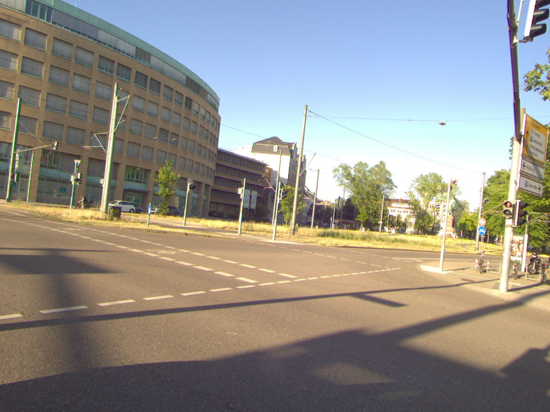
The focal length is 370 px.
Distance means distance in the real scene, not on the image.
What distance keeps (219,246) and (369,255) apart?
396 inches

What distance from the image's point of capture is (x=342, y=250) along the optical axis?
22672mm

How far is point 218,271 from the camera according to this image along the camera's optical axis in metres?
9.21

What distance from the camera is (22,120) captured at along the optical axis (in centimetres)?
4936

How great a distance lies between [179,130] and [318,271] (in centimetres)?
6118

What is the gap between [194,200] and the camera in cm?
7672

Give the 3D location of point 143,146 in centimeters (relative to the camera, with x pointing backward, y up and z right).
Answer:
(-6121, 913, -2081)

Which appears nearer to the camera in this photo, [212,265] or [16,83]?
[212,265]

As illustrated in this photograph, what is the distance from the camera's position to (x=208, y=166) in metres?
80.6

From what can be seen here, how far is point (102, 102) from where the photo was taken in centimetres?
5536

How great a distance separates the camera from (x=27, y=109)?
4945cm

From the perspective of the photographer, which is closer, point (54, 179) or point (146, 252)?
point (146, 252)

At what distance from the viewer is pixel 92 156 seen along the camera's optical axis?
54.9m

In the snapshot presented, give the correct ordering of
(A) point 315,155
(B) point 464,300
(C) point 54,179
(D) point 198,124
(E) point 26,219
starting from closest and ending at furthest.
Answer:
(B) point 464,300 < (E) point 26,219 < (A) point 315,155 < (C) point 54,179 < (D) point 198,124

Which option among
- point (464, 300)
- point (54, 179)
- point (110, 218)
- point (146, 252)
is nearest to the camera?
point (464, 300)

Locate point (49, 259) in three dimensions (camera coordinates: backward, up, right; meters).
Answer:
(-8.11, -1.10, -4.69)

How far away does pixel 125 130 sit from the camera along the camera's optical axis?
2296 inches

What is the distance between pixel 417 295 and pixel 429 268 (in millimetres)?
9698

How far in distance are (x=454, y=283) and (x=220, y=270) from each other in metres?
9.09

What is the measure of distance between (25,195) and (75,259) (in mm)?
49948

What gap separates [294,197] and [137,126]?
37.4 metres

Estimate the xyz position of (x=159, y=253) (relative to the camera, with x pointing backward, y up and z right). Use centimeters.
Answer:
(-1119, -136, -338)

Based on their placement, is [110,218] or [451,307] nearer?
[451,307]
